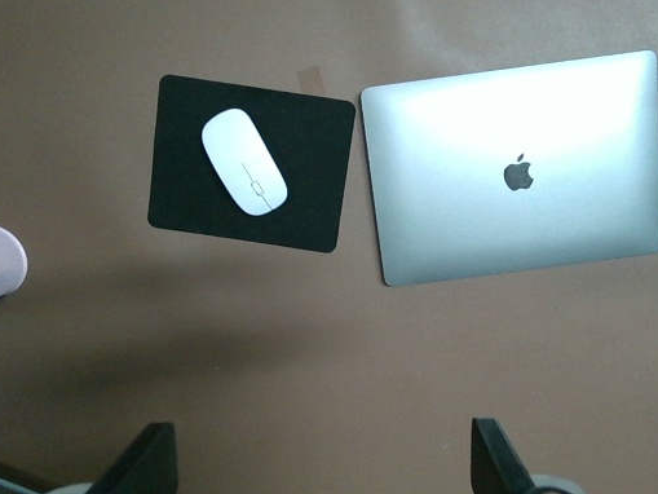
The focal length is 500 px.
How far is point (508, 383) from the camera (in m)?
0.570
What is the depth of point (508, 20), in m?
0.504
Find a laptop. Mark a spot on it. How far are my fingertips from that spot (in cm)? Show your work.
Where the fingertips would meet: at (326, 431), depth ≈ 16.4 cm
Laptop: at (525, 168), depth ≈ 52.3 cm
Forward = object depth - fingertip depth = 52.3 - 16.4 = 35.9 cm
Right of the fingertips ≈ 18.5 cm
Down from the fingertips ≈ -13.9 cm
Straight-line distance = √(forward² + right² + down²) = √(35.9² + 18.5² + (-13.9)²) = 42.7 cm
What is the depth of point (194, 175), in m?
0.531
